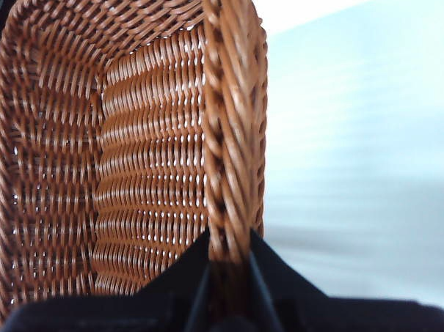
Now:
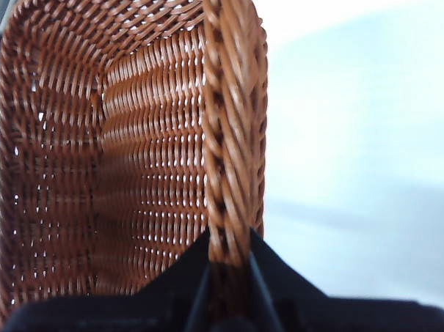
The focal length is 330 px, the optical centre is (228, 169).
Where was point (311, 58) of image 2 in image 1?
hidden
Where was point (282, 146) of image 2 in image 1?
hidden
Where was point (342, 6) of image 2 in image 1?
hidden
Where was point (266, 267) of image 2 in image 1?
on the gripper
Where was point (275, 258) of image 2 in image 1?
on the gripper
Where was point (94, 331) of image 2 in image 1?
on the gripper
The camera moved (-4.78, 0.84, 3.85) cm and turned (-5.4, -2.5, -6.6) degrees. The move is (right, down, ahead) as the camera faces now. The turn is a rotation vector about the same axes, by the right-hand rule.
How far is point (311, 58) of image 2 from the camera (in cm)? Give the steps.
In image 1: hidden, so can't triangulate
Depth ≈ 31.0 cm
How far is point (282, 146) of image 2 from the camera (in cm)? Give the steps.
In image 1: hidden, so can't triangulate
Depth ≈ 30.0 cm
